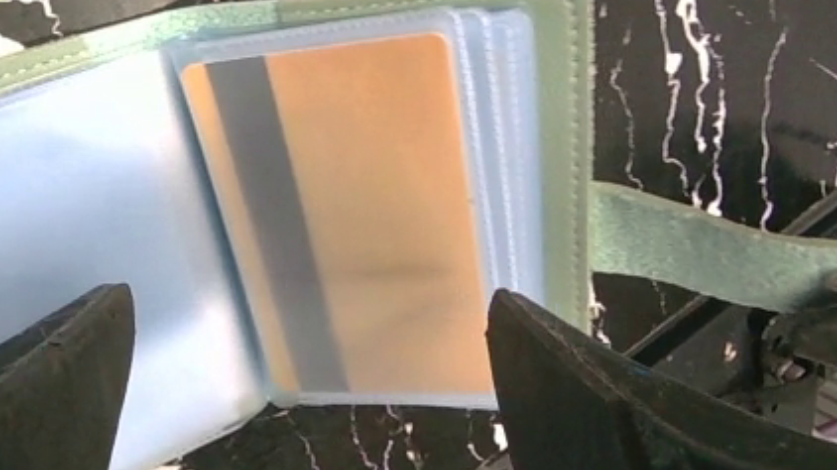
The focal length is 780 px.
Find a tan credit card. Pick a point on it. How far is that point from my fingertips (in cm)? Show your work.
Where the fingertips would meet: at (309, 309), depth ≈ 14.9 cm
Tan credit card: at (336, 149), depth ≈ 15.8 cm
Forward = object depth − fingertip depth = 15.8 − 14.9 = 0.9 cm
Right of the fingertips ≈ 0.5 cm
Down from the fingertips ≈ -3.1 cm
Straight-line distance = √(forward² + right² + down²) = √(0.9² + 0.5² + (-3.1)²) = 3.3 cm
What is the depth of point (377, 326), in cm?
17.6
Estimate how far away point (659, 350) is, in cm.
30.3
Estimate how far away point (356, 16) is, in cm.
14.8
